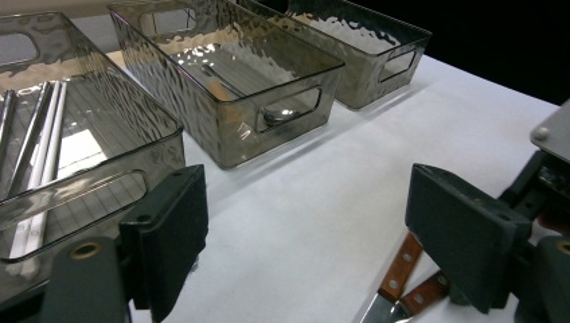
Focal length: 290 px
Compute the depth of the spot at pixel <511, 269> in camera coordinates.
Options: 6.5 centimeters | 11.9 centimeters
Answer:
6.5 centimeters
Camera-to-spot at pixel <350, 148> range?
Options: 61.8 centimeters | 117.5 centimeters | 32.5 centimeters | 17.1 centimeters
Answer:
32.5 centimeters
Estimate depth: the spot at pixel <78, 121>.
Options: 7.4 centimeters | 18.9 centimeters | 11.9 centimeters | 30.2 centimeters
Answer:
30.2 centimeters
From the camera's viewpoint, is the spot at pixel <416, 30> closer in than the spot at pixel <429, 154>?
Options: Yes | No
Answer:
No
